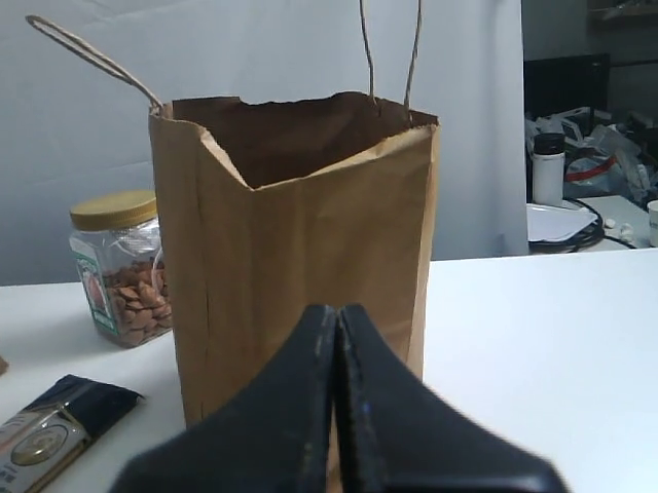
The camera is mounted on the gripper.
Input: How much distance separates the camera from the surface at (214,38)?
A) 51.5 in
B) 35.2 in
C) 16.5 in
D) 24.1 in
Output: B
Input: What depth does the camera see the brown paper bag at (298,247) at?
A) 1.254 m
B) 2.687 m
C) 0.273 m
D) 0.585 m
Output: C
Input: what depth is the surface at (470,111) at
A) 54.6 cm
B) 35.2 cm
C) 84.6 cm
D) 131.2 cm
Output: C
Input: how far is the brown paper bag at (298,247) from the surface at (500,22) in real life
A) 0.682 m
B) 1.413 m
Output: A
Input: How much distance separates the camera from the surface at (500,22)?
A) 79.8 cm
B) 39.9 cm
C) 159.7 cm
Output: A
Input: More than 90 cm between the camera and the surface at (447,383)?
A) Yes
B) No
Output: B
